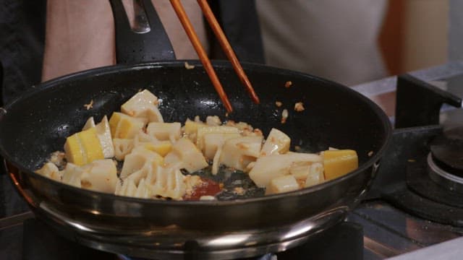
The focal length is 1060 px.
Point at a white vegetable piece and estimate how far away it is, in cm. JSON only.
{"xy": [278, 166], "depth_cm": 73.9}
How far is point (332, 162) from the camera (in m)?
0.74
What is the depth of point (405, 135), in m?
0.82
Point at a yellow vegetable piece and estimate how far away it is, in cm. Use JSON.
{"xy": [83, 147], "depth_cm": 76.3}
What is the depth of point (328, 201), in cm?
63.3
